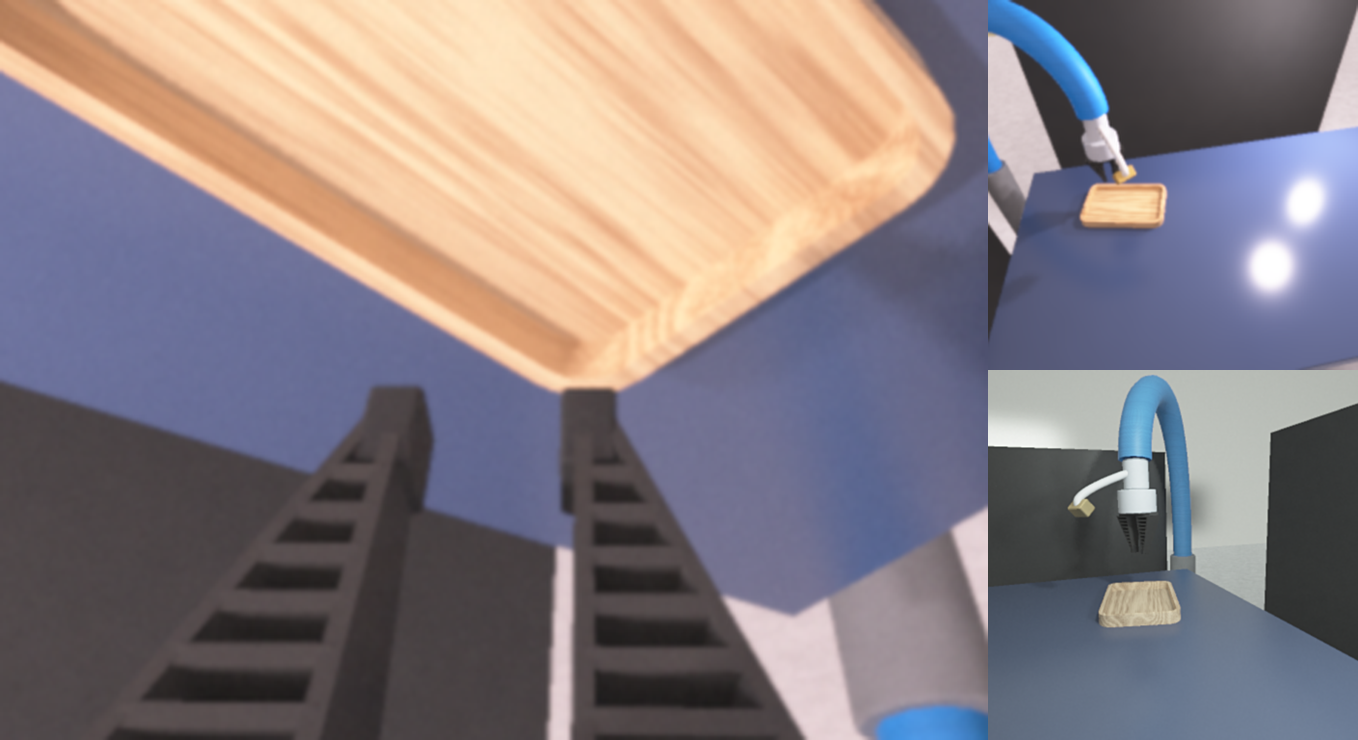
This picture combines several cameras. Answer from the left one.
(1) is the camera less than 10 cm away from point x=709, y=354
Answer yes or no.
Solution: no
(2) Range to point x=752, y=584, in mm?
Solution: 398 mm
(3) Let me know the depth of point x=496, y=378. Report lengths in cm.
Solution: 29.5 cm
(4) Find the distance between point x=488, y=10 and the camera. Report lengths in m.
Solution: 0.186 m
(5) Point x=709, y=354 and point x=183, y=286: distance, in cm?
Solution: 17.7 cm
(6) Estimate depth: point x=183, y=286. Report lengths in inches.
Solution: 10.8 in
